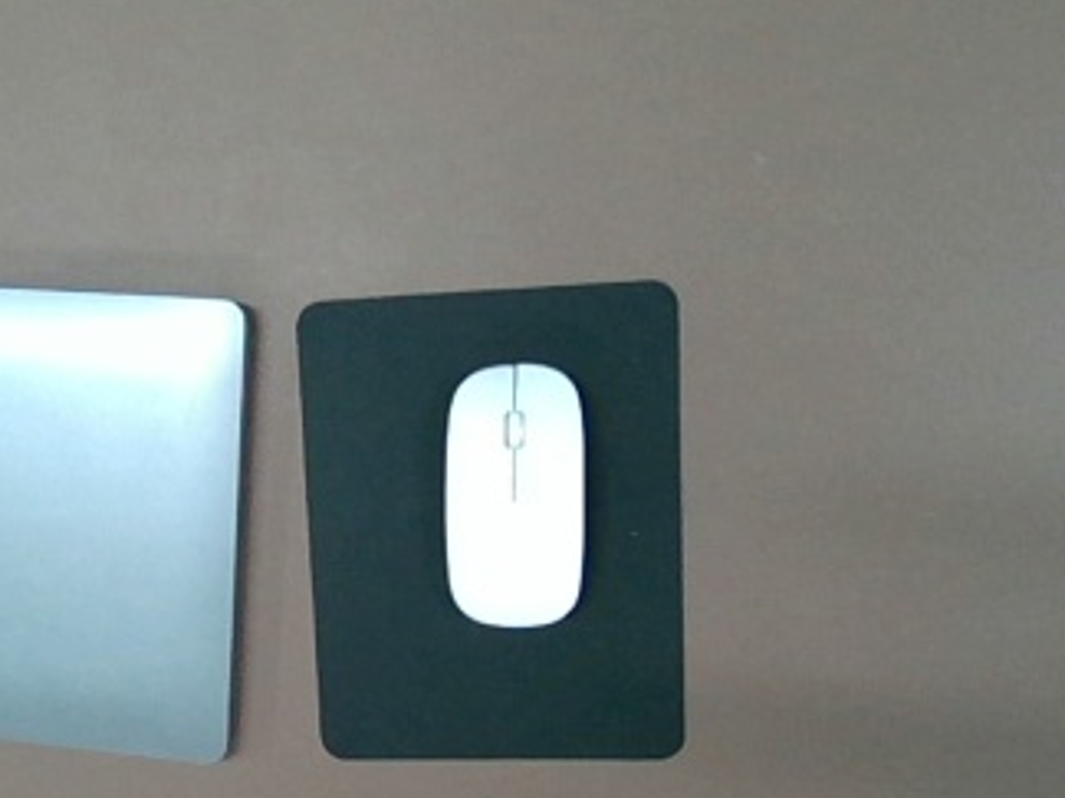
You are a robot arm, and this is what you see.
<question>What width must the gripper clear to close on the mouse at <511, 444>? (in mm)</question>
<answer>approximately 59 mm</answer>
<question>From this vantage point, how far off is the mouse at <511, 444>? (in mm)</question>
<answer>approximately 541 mm</answer>
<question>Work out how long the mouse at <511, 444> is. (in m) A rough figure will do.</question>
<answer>approximately 0.11 m</answer>
